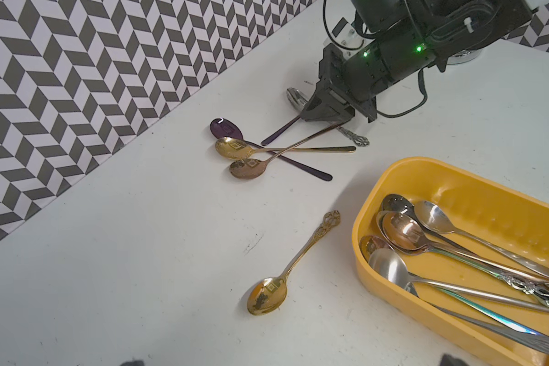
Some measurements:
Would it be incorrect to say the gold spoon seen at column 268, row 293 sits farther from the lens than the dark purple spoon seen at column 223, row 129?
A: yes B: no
A: yes

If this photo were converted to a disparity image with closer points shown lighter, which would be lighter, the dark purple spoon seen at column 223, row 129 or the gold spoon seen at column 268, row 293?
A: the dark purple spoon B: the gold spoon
B: the gold spoon

